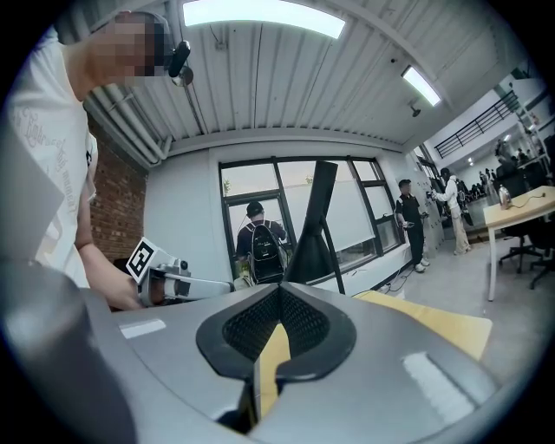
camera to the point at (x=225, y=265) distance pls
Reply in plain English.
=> The distance from the camera to the point at (x=225, y=265) is 1.50 m.
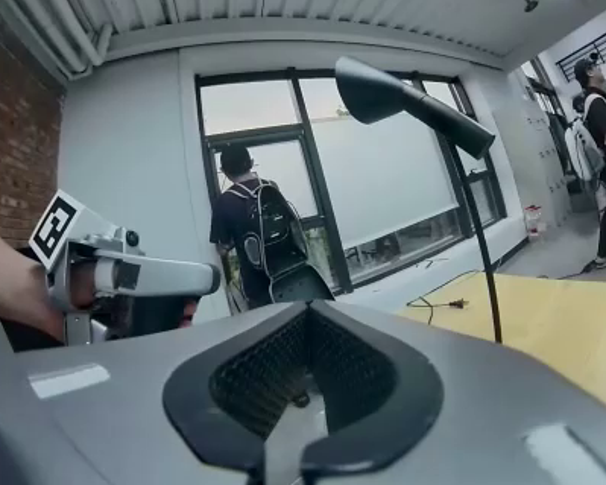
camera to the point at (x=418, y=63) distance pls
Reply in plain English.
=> The distance from the camera to the point at (x=418, y=63) is 2.11 m.
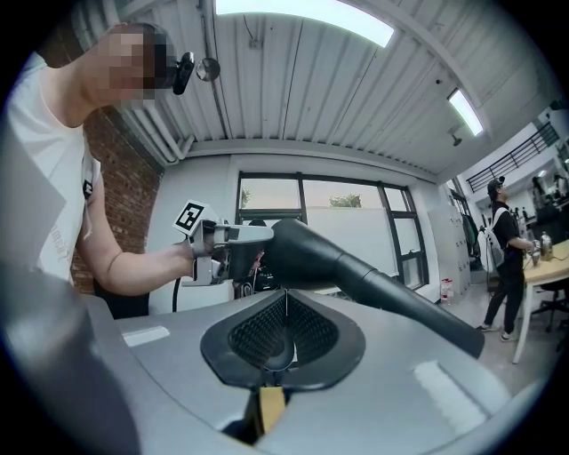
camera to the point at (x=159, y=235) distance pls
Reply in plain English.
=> The distance from the camera to the point at (x=159, y=235) is 1.35 m.
